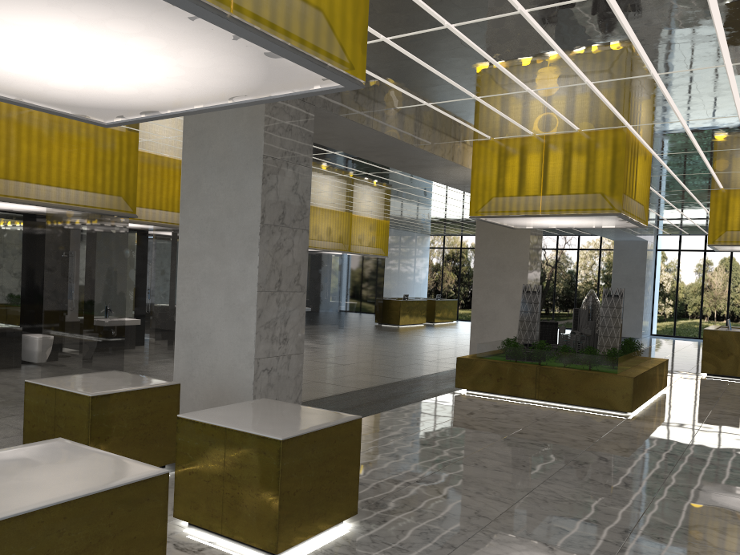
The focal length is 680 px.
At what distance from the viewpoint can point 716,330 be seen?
2460 centimetres

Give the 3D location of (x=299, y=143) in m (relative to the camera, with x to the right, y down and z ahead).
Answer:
(-1.10, -2.11, 10.84)

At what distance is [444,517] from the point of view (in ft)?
26.1

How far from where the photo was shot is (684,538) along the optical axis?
27.0 ft

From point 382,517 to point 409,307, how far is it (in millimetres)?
33492

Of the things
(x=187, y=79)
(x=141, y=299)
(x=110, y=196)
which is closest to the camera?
(x=187, y=79)

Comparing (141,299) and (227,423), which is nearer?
(227,423)

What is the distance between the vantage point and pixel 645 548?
25.4 feet

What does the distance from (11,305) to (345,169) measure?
420 inches

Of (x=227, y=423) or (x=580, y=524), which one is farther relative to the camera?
(x=580, y=524)

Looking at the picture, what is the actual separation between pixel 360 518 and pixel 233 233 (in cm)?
462

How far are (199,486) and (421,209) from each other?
27301mm

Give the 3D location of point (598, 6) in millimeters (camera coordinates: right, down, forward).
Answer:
(2562, -3143, 8901)

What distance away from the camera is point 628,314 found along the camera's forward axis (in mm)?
42649

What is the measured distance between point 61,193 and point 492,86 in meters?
8.75

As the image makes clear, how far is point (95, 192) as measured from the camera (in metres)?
14.6

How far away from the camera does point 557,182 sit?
1609 centimetres

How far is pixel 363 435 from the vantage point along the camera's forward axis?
1164cm

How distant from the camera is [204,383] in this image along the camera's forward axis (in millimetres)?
10406

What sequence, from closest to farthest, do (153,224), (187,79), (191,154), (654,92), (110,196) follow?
1. (187,79)
2. (191,154)
3. (654,92)
4. (110,196)
5. (153,224)

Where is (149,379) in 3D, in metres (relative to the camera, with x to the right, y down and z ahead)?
(-2.87, 1.35, 8.62)

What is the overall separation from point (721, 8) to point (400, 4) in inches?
143

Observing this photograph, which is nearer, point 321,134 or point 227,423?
point 227,423
